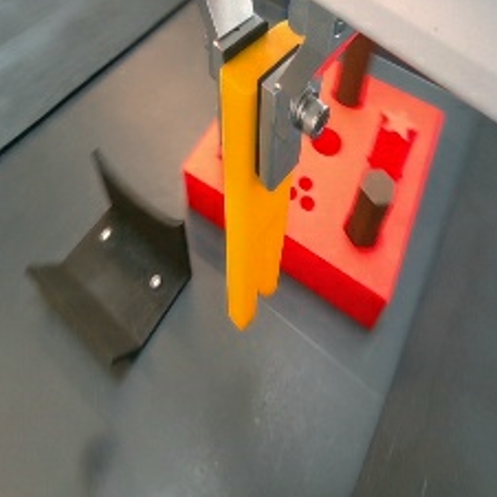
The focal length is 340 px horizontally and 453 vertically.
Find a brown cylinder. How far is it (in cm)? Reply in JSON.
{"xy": [377, 192], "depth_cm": 29.6}
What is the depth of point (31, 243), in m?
0.386
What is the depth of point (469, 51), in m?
0.063
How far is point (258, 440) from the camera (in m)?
0.298
